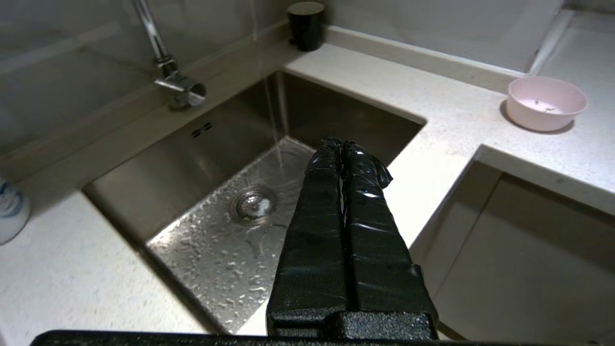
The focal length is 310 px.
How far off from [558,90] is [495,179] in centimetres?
19.9

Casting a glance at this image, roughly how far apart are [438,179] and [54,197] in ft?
2.011

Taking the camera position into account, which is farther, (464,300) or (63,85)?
(464,300)

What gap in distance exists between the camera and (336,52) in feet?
2.563

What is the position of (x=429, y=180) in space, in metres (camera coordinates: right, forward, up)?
(0.187, 0.478, -0.003)

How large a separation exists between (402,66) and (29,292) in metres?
0.772

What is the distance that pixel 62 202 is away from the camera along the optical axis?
1.615 ft

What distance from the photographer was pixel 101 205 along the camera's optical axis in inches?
21.06

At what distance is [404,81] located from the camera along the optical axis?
67.4 cm

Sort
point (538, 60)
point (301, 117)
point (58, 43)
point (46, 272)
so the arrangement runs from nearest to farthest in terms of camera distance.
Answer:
point (46, 272) → point (58, 43) → point (538, 60) → point (301, 117)

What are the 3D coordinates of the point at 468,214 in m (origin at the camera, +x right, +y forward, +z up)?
(0.341, 0.663, -0.077)

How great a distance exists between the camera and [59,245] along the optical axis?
43.8cm

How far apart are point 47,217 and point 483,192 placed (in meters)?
0.751

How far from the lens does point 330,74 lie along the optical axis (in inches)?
28.01

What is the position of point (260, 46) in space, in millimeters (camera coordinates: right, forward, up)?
(-121, 797, 338)

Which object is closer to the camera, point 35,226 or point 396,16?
point 35,226

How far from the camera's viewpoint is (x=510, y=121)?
0.562 m

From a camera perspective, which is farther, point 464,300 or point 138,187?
point 464,300

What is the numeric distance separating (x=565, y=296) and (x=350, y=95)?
23.85 inches

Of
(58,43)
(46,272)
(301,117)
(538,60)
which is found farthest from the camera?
(301,117)

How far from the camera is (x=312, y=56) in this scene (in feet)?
2.539

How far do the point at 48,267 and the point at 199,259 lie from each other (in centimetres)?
26.5

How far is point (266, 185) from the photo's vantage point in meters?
0.784
